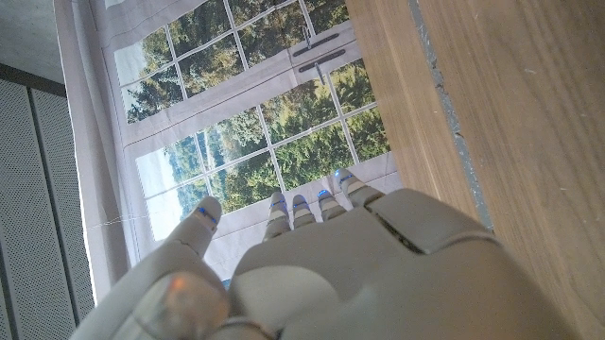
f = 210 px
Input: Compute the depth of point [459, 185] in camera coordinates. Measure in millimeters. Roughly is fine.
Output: Around 276 millimetres.
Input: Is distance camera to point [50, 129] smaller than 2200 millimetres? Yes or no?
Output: Yes
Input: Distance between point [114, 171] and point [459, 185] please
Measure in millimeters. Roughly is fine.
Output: 830 millimetres or so.
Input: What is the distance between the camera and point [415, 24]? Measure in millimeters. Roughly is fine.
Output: Roughly 271 millimetres from the viewpoint.
